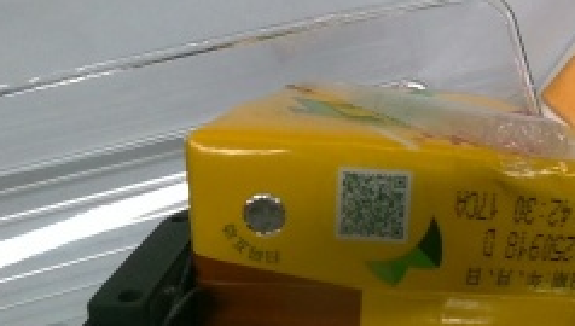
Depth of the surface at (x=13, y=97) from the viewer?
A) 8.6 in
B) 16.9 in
A) 8.6 in
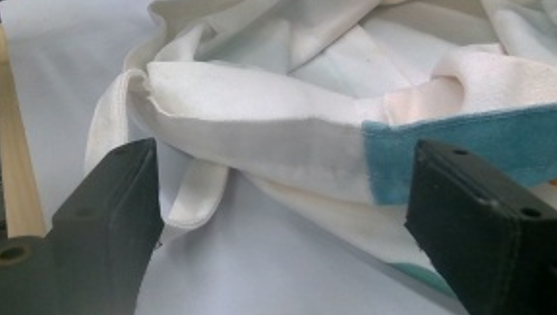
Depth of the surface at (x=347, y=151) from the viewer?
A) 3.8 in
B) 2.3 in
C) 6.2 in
C) 6.2 in
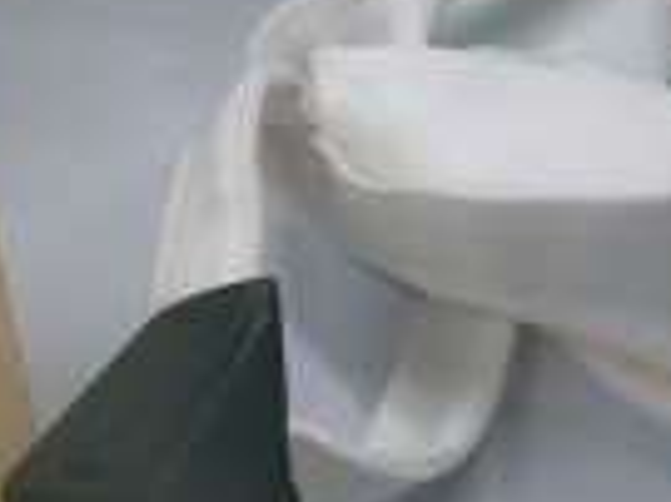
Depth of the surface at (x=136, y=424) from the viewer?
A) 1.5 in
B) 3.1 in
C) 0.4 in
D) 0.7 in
B) 3.1 in
